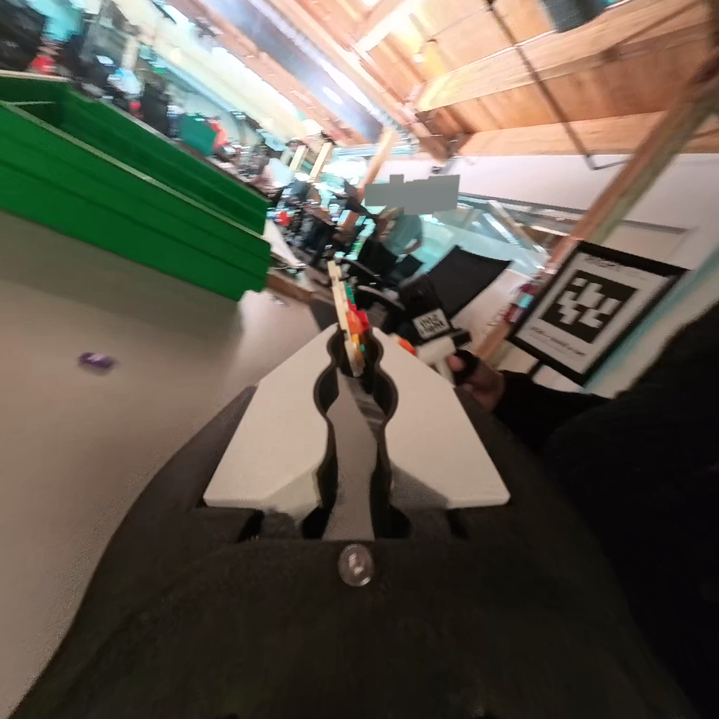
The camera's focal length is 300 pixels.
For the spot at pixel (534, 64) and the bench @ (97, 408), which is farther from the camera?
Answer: The spot at pixel (534, 64) is more distant.
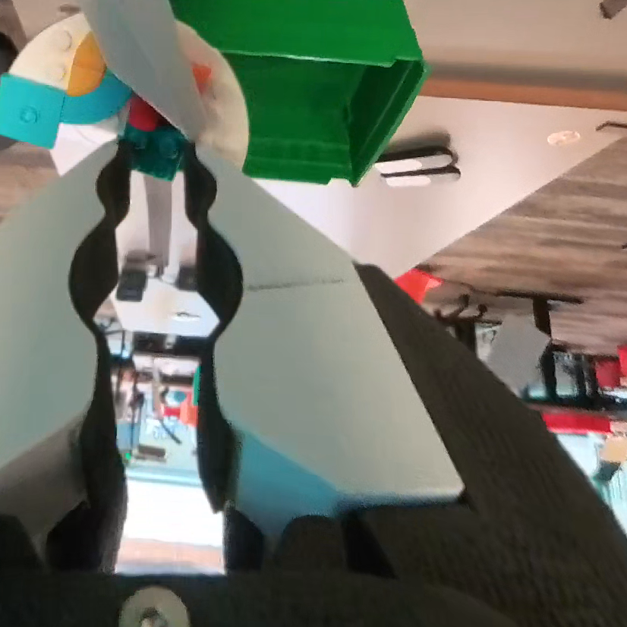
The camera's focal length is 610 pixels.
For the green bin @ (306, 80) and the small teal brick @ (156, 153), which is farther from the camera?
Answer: The green bin is more distant.
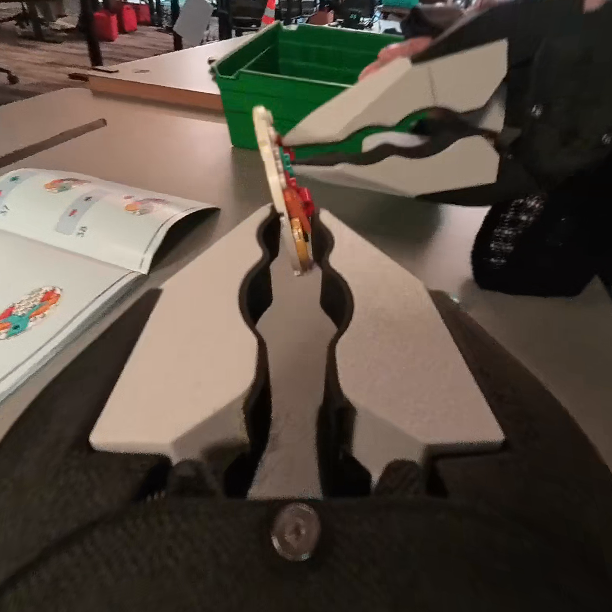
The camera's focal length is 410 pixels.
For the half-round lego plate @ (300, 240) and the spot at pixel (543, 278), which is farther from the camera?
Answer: The spot at pixel (543, 278) is more distant.
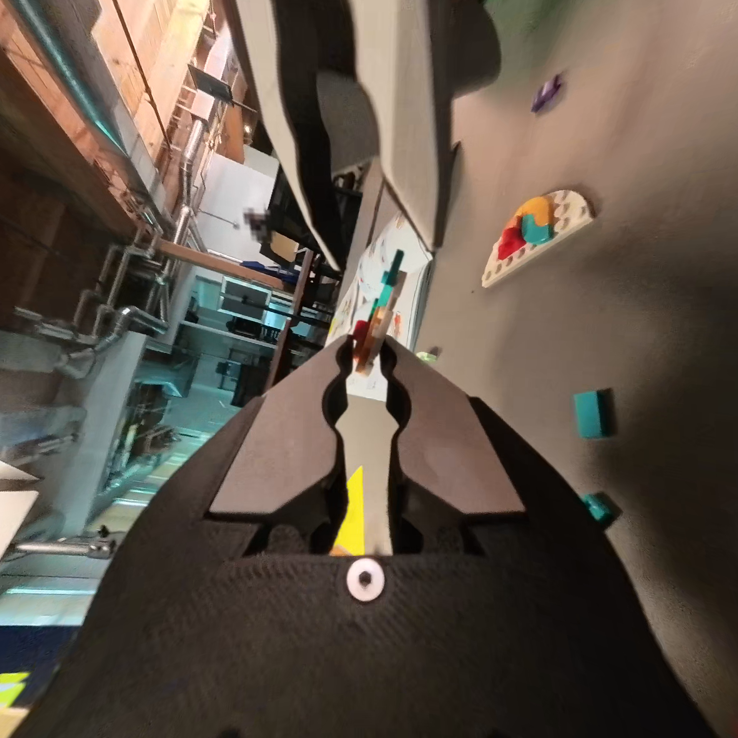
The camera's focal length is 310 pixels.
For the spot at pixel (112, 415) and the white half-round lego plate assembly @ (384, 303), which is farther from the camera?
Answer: The spot at pixel (112, 415) is more distant.
